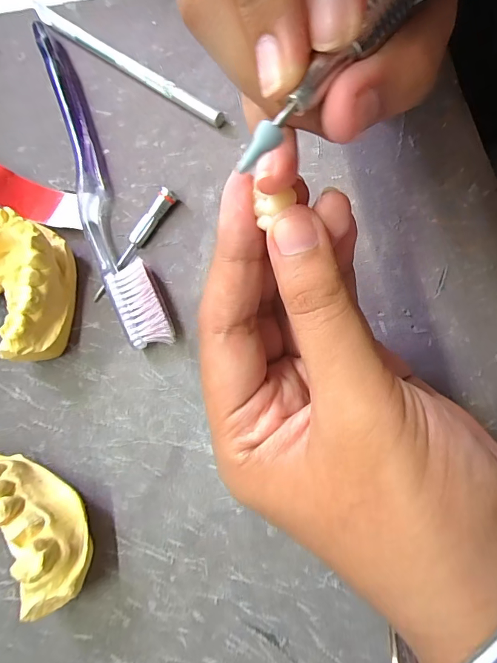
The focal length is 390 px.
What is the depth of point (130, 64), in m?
0.21
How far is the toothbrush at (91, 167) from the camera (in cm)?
18.9
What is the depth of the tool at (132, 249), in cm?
18.0
